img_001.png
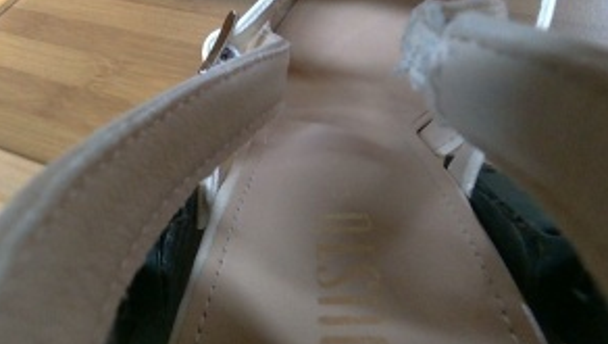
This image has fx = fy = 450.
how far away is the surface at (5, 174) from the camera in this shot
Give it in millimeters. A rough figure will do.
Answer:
166
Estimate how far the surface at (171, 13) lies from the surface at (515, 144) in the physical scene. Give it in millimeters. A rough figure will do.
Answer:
193
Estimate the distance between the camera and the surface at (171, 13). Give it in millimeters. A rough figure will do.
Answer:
223
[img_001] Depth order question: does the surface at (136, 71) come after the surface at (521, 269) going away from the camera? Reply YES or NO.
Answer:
YES
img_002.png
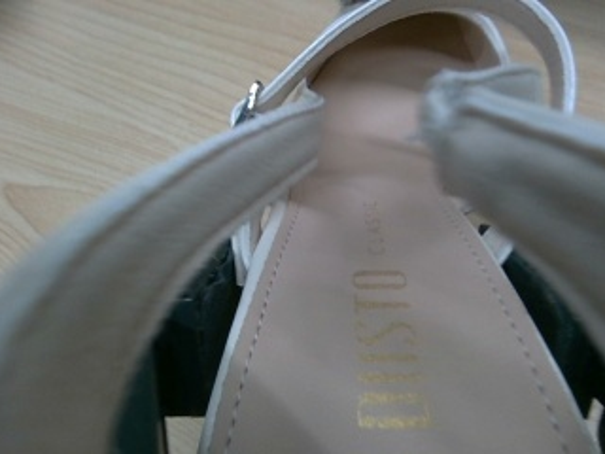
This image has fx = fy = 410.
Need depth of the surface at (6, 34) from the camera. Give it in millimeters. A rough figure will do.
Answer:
231
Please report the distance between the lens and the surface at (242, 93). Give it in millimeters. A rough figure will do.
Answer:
188
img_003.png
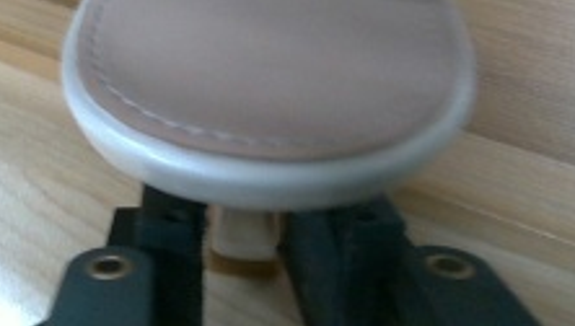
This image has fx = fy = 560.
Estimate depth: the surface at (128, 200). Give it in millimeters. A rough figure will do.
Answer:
128
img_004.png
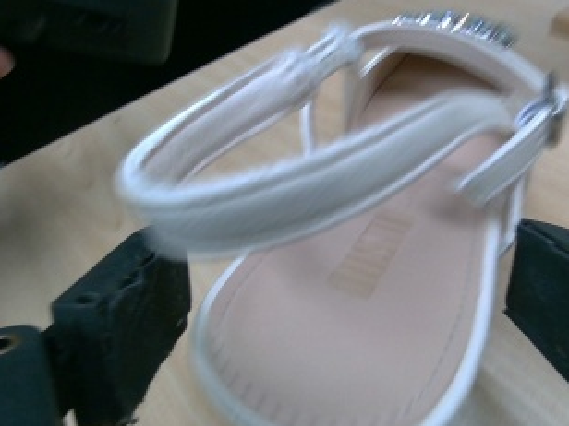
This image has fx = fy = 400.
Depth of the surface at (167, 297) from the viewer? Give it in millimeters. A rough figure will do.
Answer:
78
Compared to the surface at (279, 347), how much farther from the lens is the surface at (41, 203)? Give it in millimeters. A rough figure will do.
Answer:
144
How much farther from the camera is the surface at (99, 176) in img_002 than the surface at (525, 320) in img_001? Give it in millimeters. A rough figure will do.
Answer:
102
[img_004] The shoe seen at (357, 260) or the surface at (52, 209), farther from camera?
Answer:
surface at (52, 209)
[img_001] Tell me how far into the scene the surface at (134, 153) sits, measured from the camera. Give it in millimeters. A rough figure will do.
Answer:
67
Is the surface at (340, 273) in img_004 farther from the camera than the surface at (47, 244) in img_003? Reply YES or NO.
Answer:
NO
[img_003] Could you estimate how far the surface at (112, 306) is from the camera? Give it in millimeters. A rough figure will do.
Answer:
63
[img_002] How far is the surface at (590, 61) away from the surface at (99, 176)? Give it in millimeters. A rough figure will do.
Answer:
220
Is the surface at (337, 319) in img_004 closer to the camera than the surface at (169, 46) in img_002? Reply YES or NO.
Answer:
YES
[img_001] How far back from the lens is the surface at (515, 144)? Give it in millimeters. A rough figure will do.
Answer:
78
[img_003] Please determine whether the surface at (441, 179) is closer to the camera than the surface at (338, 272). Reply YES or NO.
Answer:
NO
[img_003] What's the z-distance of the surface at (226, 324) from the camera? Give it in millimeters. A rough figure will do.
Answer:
115
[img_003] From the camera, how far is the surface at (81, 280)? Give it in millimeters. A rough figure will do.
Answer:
66
